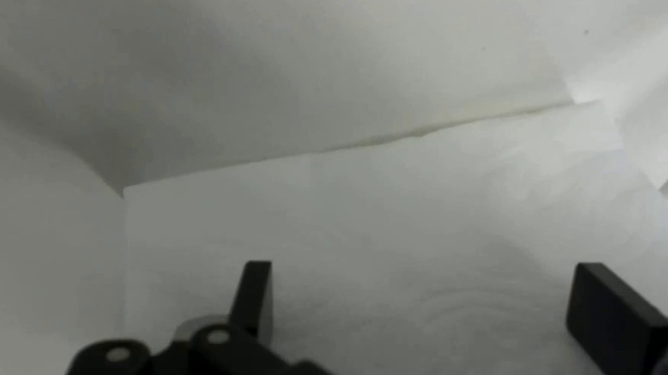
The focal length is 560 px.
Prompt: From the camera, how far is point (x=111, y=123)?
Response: 0.204m.

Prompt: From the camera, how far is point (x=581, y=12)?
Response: 0.205m.

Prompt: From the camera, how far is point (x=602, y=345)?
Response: 0.143m.

